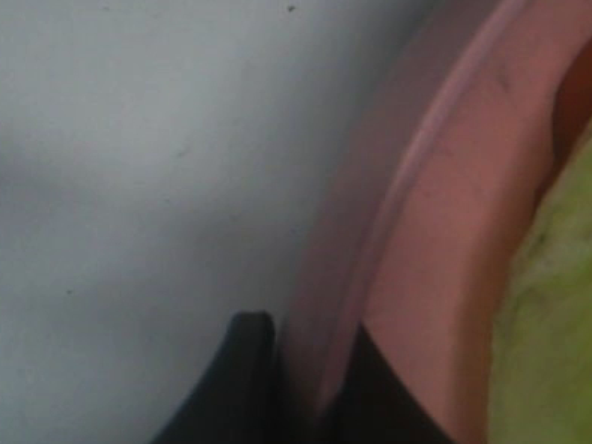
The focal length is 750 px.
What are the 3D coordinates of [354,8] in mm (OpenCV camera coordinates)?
(15, -56, 194)

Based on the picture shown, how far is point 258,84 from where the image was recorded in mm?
188

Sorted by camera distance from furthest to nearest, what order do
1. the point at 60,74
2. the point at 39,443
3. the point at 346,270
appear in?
the point at 39,443, the point at 60,74, the point at 346,270

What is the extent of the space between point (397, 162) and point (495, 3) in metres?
0.025

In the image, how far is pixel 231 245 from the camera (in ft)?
0.649

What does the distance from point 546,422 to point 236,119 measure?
9.9 centimetres

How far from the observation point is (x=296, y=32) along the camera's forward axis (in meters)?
0.189

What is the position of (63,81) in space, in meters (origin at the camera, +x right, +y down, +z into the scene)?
(-0.052, -0.032, 0.167)

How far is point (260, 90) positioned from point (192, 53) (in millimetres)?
20

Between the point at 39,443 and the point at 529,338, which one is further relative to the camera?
the point at 39,443

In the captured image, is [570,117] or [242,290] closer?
[570,117]

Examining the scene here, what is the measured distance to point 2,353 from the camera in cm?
17.8

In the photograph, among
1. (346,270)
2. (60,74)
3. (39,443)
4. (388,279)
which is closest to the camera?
(346,270)

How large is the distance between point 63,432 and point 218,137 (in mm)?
83

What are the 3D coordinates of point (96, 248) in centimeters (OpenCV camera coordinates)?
(-4.8, 0.6, 18.1)

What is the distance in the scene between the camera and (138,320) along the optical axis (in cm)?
19.2

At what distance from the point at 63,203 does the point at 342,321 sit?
0.100m

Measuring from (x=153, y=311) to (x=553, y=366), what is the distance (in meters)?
0.098

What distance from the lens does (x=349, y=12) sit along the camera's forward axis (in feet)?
0.635

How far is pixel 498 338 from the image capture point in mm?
146

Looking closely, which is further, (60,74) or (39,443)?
(39,443)

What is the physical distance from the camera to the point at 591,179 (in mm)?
139

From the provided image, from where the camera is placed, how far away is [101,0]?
16.5 centimetres
